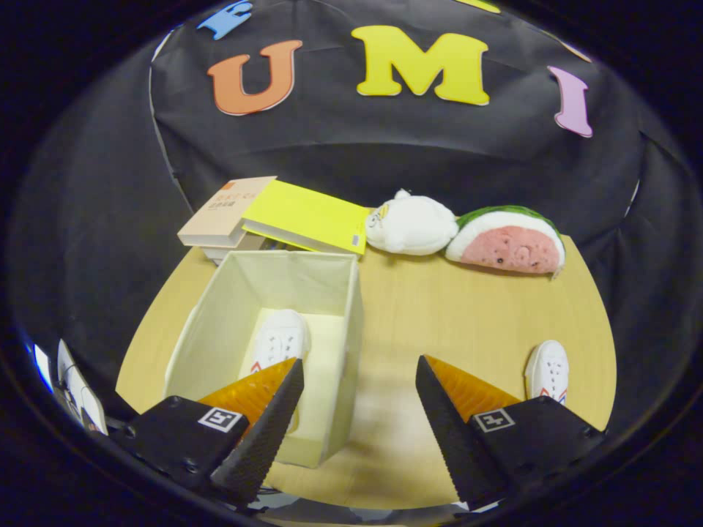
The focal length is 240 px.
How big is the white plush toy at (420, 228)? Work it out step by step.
Physical size ≈ 17.3 cm
Edge pixels: (371, 213), (452, 238)
Size in pixels = √((452 - 371)² + (238 - 213)²) = 85 px
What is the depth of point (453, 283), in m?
0.449
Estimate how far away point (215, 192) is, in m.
0.699
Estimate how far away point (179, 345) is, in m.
0.207
